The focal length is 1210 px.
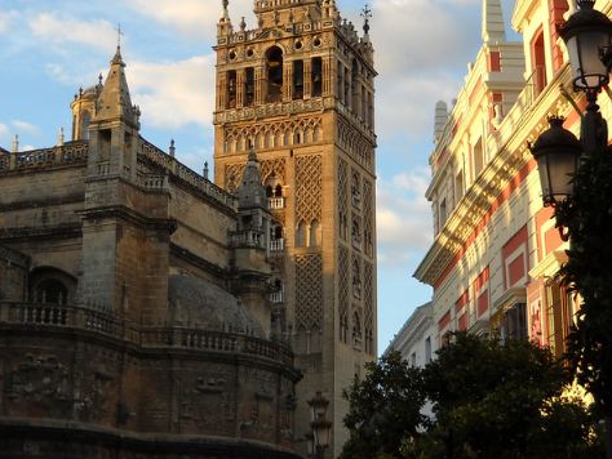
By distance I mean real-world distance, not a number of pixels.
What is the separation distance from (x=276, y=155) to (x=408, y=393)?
47.5m

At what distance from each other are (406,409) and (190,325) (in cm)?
2524

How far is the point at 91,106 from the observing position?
58.7m

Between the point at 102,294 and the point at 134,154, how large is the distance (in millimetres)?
5575

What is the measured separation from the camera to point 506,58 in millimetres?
27572

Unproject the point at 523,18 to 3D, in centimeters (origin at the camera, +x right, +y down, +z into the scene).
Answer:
(451, -438, 2502)

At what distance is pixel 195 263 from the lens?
167ft

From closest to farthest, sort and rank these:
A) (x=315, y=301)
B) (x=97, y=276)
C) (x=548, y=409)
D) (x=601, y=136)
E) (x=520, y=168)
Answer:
(x=601, y=136) → (x=548, y=409) → (x=520, y=168) → (x=97, y=276) → (x=315, y=301)

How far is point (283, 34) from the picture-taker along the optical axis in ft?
229

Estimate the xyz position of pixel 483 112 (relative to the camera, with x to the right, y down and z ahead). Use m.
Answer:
(4.15, -2.73, 28.22)

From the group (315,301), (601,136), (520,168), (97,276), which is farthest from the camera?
(315,301)

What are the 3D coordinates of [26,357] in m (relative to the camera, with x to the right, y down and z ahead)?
(-9.02, 4.15, 38.83)

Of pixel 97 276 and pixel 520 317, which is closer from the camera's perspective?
pixel 520 317

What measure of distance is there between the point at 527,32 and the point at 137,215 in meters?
21.9

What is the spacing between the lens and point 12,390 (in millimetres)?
38567

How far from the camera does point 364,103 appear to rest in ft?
239

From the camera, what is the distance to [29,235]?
45537 millimetres

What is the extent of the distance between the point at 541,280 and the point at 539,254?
57 cm

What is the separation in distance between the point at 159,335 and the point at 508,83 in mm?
20311

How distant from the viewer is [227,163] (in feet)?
225

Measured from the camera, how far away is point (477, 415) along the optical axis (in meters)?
17.5

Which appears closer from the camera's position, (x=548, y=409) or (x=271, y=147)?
(x=548, y=409)

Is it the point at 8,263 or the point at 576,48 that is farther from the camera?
the point at 8,263
